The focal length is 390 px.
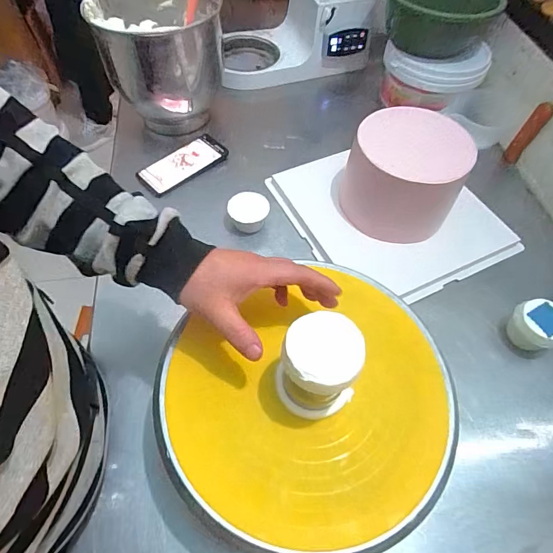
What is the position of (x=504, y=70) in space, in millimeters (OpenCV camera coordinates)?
(436, -395, 742)

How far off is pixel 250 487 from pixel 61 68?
1.985 m

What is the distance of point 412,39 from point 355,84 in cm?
14.8

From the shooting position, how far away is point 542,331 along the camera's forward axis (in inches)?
19.95

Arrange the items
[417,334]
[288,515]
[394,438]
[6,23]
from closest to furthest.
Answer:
[288,515], [394,438], [417,334], [6,23]

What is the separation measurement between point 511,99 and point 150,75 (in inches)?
25.94

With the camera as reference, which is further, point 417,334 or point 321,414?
point 417,334

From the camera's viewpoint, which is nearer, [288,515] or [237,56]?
[288,515]

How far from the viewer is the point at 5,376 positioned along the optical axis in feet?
0.754

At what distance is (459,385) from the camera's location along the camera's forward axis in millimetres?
532

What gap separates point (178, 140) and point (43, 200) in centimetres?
52.9

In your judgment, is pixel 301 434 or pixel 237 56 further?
pixel 237 56

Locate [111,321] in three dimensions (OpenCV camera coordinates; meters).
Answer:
(-0.239, 0.065, 0.559)

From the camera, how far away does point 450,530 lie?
17.08 inches

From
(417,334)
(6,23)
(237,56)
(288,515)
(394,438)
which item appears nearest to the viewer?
(288,515)

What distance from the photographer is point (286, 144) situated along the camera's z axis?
788mm

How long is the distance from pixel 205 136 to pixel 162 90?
5.12 inches

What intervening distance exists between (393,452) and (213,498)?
164mm

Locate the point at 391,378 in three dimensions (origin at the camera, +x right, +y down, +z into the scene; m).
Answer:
(0.116, 0.102, 0.390)

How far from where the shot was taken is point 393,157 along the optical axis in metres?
0.561

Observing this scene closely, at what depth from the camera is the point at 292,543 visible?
31.2cm

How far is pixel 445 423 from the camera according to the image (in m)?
0.361

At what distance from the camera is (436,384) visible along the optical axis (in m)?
0.381
